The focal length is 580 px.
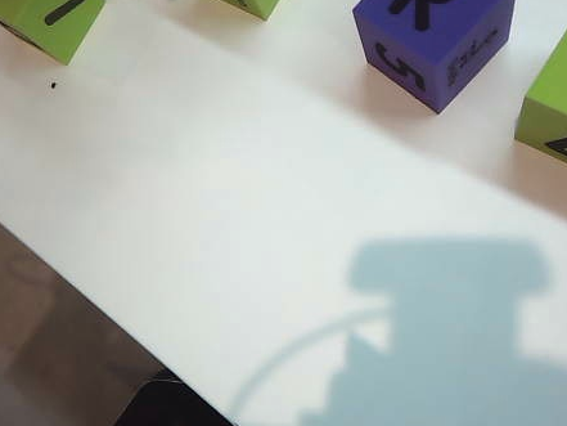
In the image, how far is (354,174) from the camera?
0.32 meters

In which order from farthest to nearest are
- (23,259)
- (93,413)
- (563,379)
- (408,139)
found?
(23,259)
(93,413)
(408,139)
(563,379)

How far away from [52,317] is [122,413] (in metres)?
0.33

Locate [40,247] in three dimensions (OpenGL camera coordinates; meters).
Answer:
(-0.152, -0.022, -0.359)

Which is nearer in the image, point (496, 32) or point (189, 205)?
point (496, 32)

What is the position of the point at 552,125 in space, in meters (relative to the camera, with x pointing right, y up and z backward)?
(0.114, 0.037, -0.260)

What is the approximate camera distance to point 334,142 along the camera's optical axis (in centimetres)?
32.2

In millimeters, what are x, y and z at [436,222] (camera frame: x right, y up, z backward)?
(76, -5, -297)

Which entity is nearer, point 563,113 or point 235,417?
point 563,113

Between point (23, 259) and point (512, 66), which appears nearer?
point (512, 66)

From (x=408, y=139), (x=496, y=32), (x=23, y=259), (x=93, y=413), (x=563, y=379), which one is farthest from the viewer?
(x=23, y=259)

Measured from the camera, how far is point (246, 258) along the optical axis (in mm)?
320

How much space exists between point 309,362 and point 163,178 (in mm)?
138

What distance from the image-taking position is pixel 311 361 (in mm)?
298

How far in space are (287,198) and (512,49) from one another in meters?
0.14

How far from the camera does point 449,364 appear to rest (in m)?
0.28

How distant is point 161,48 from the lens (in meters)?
0.37

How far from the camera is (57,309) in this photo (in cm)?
134.9

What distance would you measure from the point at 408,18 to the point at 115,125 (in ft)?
0.62

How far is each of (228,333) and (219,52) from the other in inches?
6.58

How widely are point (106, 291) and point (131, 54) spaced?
150 mm

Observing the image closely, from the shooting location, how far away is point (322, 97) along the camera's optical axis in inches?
12.99

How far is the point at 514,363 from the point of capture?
0.27 m
